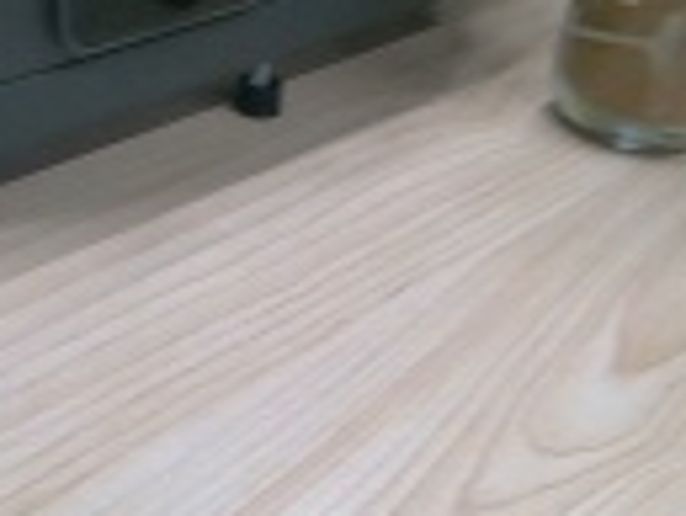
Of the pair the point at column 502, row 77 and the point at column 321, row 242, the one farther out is the point at column 502, row 77.
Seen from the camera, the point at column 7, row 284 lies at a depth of 29.7 centimetres.
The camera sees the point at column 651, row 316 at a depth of 34.5 centimetres.
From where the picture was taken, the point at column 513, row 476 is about 27.1 centimetres away.
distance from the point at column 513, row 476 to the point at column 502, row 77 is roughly 25.4 centimetres
